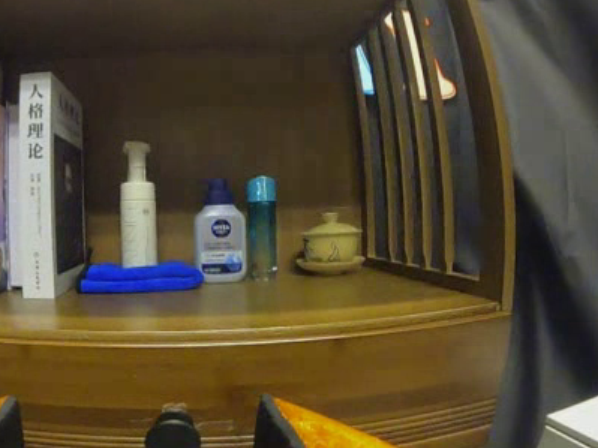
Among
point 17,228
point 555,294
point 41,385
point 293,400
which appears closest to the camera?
point 41,385

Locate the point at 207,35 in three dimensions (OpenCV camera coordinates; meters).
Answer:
(-0.111, -0.295, 0.616)

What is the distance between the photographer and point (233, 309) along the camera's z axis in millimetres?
418

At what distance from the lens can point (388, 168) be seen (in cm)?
61.8

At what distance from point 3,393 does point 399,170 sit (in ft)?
1.604

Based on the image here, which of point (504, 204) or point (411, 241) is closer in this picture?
point (504, 204)

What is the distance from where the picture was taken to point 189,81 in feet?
2.216

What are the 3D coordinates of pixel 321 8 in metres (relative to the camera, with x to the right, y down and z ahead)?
(0.045, -0.303, 0.561)

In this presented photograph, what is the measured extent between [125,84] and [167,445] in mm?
573

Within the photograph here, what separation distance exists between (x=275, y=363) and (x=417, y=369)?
11.5 centimetres

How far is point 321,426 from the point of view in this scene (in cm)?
12.9

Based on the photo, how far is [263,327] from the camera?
0.349m

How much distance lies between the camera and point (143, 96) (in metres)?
0.658

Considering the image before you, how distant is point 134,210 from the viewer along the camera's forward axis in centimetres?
55.2

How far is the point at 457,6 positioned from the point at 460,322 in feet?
1.040

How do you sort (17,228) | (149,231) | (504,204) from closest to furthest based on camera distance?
(504,204) < (17,228) < (149,231)

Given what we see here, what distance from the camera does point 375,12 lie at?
58.4cm

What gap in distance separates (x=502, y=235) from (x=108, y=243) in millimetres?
499

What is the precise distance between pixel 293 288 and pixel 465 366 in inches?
8.67

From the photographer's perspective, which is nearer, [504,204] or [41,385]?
[41,385]

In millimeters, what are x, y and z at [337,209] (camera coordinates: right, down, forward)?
(59, -25, 723)

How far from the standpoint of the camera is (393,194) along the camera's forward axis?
615 millimetres

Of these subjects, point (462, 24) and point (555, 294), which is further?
point (555, 294)
